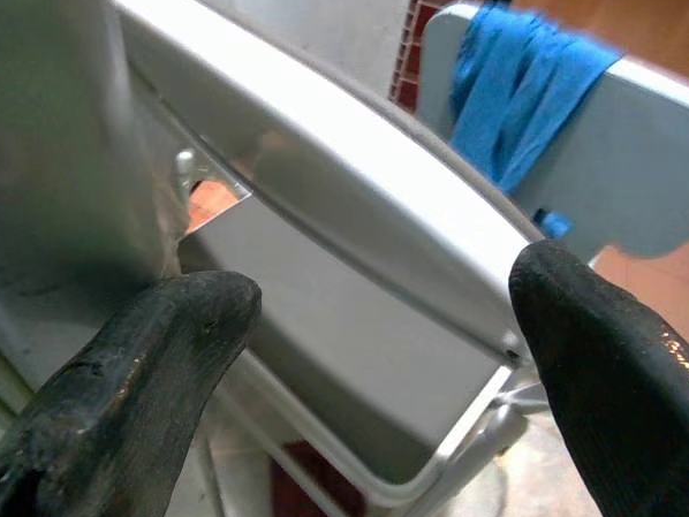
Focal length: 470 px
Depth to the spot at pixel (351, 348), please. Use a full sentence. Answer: The depth of the spot at pixel (351, 348) is 446 mm.
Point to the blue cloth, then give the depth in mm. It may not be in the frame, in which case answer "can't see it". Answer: (521, 90), 430 mm
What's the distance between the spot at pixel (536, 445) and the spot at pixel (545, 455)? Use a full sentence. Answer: The actual distance between the spot at pixel (536, 445) and the spot at pixel (545, 455) is close to 21 mm.
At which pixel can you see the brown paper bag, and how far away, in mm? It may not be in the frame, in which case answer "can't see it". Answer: can't see it
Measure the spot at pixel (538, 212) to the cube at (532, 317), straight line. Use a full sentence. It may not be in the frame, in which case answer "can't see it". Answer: can't see it
